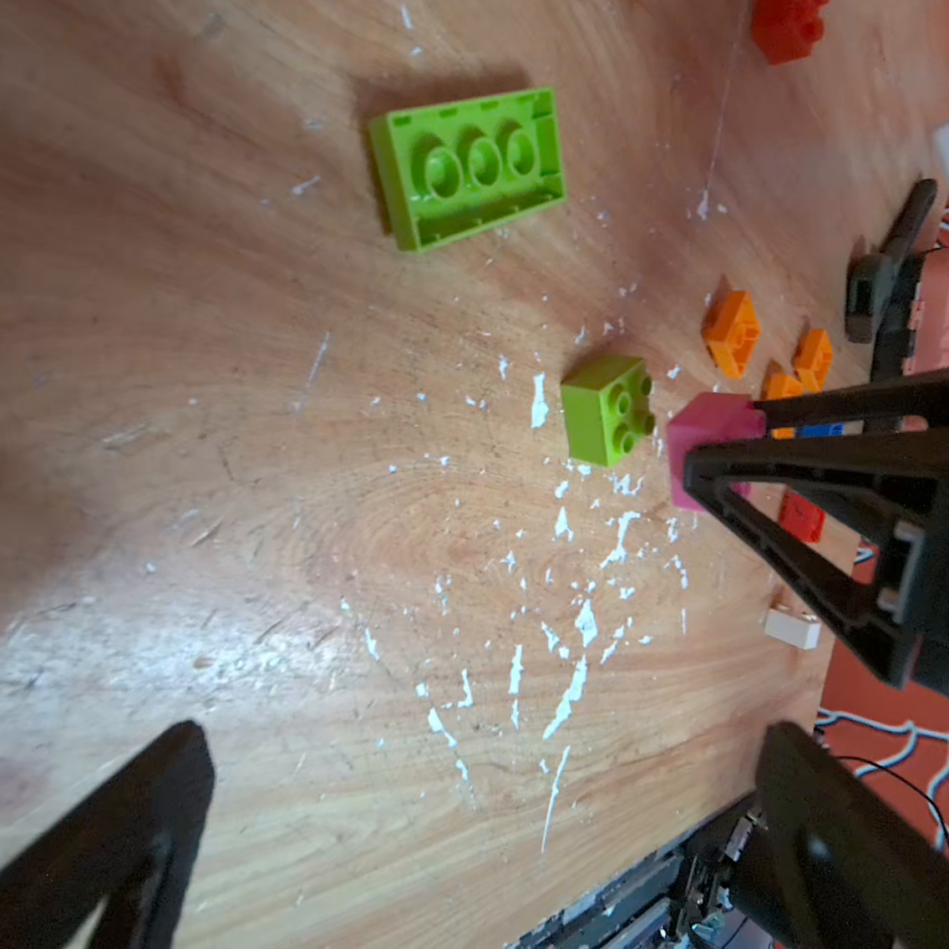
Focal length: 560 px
Query: If paint floods the photo upward from the bottom, does the lime green brick located at (x=469, y=160) stay clear of it longer than the small pink brick located at (x=719, y=418)?
Result: yes
Query: With a left-right mirroring error, which side of the gripper would the small pink brick located at (x=719, y=418) show up on in the camera image, left or right?
Result: left
Query: Without any mirroring error, which side of the gripper does the small pink brick located at (x=719, y=418) show up on in the camera image, left or right?
Result: right
